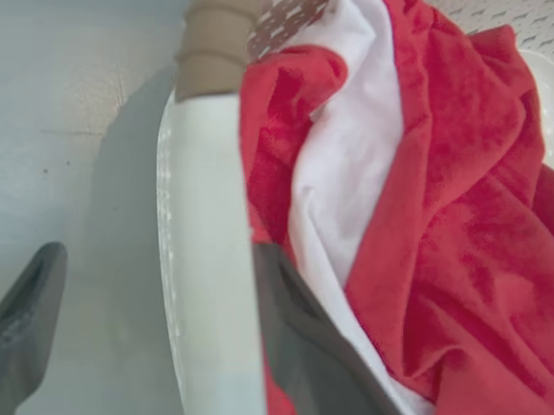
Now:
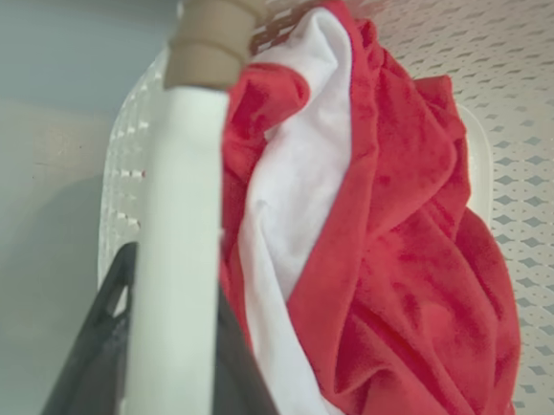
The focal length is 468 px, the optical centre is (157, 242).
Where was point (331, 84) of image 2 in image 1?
moved
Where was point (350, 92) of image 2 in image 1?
moved
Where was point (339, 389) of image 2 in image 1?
moved
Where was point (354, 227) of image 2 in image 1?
moved
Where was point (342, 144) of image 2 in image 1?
moved
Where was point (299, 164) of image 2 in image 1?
moved
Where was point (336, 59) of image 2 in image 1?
moved
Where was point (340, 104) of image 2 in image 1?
moved
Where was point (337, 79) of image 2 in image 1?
moved
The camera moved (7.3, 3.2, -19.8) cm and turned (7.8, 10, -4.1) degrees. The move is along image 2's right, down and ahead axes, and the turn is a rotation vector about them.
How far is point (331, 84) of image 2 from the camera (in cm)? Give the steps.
Same point in image 1: it moved, so can't triangulate
Estimated depth ≈ 14.5 cm
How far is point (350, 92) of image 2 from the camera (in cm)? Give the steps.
Same point in image 1: it moved, so can't triangulate
Estimated depth ≈ 14.8 cm
